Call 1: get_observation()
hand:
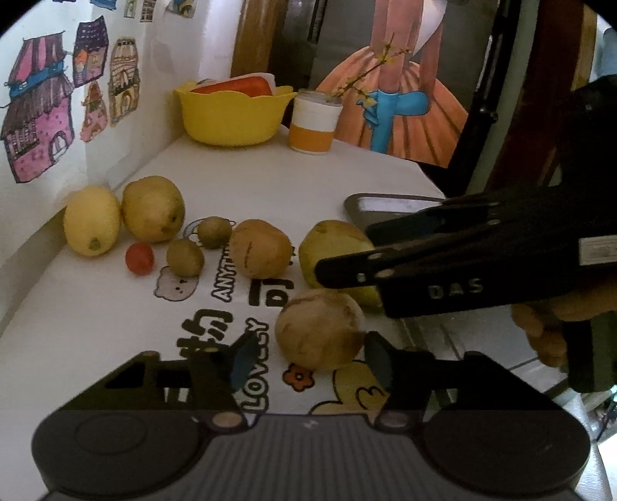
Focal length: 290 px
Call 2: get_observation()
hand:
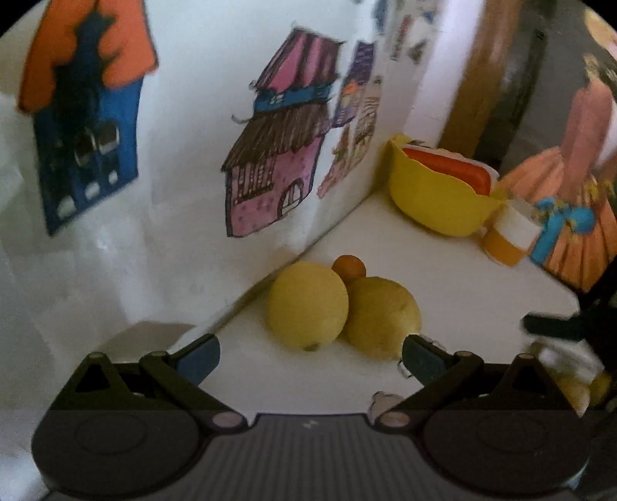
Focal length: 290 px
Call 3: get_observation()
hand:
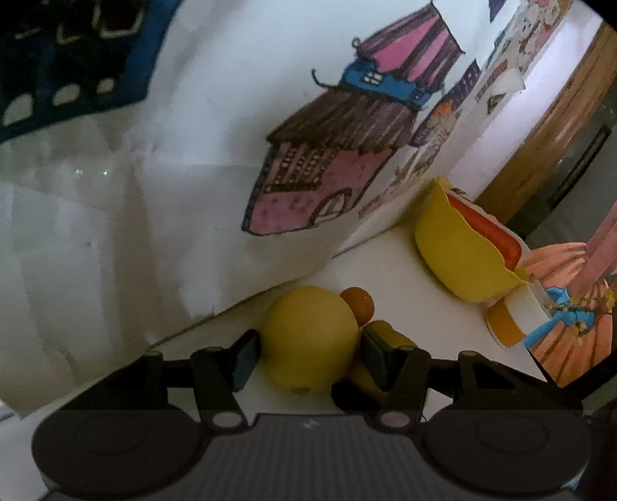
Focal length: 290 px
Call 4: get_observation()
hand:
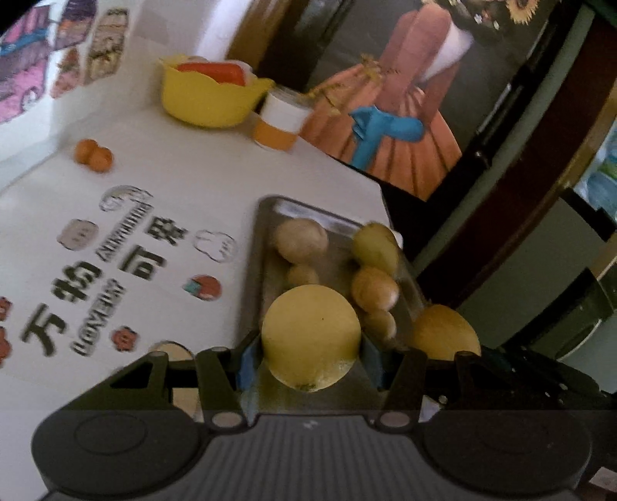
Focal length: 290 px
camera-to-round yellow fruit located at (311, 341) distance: 12.9 cm
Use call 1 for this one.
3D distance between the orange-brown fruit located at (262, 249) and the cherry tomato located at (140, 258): 9.4 cm
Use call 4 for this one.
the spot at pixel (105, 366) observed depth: 13.7 cm
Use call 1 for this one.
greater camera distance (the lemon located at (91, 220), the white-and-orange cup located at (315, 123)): the white-and-orange cup
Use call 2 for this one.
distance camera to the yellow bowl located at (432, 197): 35.3 cm
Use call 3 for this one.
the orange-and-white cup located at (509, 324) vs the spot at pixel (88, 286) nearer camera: the spot at pixel (88, 286)
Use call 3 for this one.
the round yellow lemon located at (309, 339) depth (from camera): 13.3 cm
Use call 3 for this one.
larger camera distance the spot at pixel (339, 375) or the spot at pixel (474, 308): the spot at pixel (474, 308)
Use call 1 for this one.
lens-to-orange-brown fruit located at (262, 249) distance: 19.2 cm
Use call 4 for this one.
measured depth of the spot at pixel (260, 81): 45.0 cm
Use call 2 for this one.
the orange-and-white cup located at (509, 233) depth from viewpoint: 36.8 cm
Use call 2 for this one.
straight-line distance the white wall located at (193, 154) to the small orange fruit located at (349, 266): 18.2 cm
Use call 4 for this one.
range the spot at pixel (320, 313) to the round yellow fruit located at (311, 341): 1.4 cm
